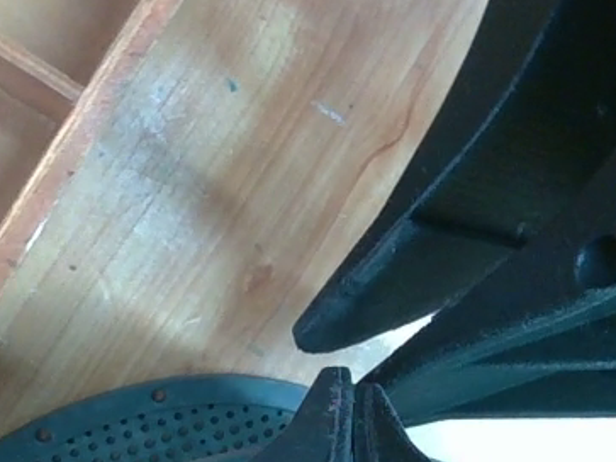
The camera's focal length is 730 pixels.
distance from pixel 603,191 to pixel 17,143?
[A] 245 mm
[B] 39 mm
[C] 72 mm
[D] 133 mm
D
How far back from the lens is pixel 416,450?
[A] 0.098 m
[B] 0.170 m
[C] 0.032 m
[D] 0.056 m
A
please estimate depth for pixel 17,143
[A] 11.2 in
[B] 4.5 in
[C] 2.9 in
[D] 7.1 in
D
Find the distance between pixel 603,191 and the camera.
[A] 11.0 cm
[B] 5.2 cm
A
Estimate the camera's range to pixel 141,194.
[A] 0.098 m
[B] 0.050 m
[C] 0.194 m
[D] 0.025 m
C
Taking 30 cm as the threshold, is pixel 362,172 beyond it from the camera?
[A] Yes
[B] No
B
